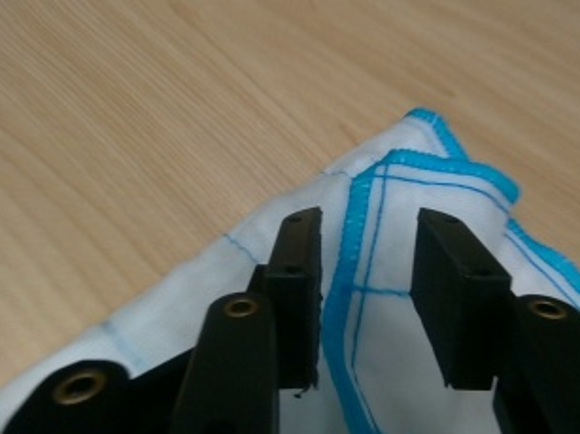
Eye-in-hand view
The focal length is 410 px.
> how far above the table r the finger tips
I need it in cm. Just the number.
3.5
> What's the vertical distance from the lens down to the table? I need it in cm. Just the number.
13.3
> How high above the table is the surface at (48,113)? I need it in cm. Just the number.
0.0
